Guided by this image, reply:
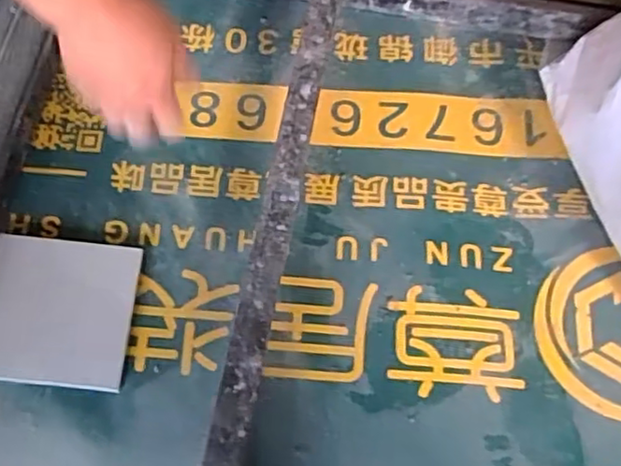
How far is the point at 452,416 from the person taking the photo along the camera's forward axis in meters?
0.58

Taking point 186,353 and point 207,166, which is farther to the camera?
point 207,166

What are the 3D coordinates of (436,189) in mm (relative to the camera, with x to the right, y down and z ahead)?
(120, -42, 652)

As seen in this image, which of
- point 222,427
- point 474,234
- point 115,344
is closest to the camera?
point 222,427

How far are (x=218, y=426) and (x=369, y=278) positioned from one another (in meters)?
0.20

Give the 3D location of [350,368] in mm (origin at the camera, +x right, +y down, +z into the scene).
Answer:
(34, 121, 589)

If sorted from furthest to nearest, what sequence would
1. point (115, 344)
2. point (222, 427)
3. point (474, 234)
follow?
point (474, 234) > point (115, 344) > point (222, 427)

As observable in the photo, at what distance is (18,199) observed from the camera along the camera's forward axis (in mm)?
614

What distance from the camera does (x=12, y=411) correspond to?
0.55m

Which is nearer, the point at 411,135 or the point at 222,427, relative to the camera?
the point at 222,427

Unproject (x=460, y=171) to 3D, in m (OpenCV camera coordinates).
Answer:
(0.145, -0.060, 0.661)

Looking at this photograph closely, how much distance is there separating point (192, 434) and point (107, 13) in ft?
1.15

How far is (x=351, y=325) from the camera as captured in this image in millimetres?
601

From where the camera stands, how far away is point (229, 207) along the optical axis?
63.2 cm

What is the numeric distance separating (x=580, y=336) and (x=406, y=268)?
6.48 inches

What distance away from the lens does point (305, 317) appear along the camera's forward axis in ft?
1.97

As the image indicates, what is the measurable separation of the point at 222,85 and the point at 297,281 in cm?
22.2

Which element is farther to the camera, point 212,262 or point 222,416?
point 212,262

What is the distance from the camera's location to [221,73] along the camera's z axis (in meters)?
0.69

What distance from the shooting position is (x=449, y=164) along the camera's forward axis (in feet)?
2.17

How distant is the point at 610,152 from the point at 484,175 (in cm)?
12.6

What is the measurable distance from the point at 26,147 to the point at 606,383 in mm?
587

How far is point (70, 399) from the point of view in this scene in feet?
1.82
